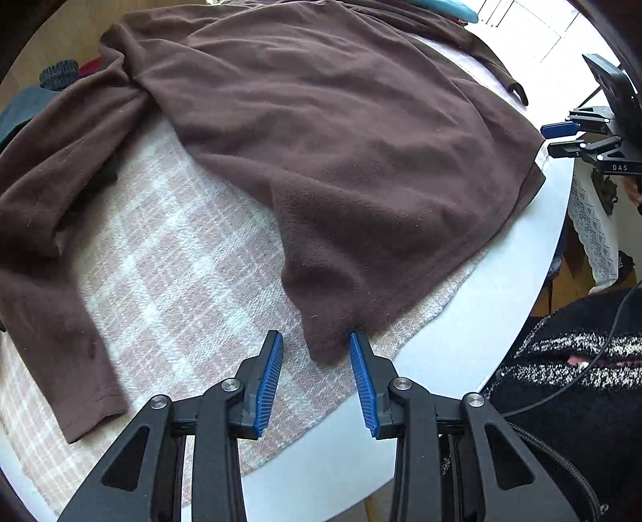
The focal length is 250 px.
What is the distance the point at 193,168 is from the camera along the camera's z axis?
162 millimetres

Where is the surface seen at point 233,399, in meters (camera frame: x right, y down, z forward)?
(-0.029, 0.043, 0.073)

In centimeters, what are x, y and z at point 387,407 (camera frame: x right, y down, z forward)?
(2.3, 4.5, 7.2)

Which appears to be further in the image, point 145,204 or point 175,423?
point 145,204

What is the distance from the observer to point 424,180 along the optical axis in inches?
6.07

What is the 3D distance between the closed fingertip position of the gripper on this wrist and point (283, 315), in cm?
3.0

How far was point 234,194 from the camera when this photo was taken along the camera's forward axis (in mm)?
162

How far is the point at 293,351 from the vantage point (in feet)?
0.481

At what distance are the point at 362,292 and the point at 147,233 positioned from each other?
159 mm

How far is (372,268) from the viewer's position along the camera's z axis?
0.143 meters

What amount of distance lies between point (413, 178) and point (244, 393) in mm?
160

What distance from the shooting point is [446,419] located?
0.064 meters

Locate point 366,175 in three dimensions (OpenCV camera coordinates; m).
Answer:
(0.030, -0.059, 0.141)

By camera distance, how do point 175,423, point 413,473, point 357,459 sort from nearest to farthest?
point 413,473, point 175,423, point 357,459

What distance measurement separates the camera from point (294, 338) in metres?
0.148

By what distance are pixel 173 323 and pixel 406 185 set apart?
18.2 centimetres

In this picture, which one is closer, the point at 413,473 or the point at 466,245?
the point at 413,473

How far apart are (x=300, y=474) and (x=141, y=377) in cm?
13.3

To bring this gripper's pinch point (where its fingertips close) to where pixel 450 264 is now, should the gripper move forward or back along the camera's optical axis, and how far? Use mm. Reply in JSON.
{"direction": "forward", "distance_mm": 31}

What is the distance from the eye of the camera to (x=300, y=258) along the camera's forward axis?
125 mm

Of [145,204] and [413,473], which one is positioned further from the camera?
[145,204]

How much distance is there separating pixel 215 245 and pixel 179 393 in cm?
10.5

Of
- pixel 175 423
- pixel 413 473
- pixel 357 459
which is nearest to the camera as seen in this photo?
pixel 413 473

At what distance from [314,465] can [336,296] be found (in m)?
0.123

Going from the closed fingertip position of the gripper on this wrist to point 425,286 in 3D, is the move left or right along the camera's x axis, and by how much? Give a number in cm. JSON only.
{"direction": "right", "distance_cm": 7.3}

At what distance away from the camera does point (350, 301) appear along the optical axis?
13.7cm

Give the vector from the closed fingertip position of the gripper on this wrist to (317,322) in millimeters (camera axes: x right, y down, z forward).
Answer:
(0, -8, 1)
